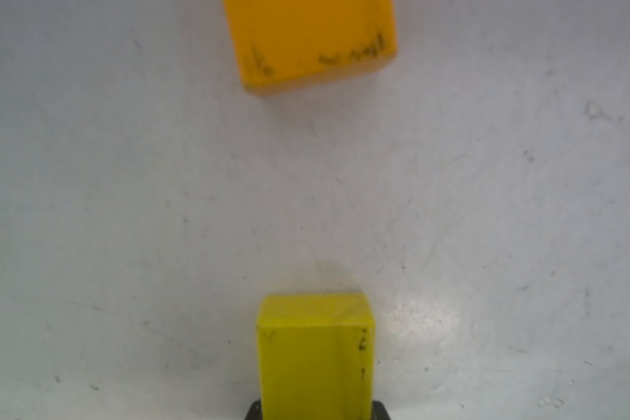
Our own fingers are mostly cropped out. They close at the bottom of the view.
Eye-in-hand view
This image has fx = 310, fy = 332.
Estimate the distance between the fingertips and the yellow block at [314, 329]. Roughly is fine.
4 cm
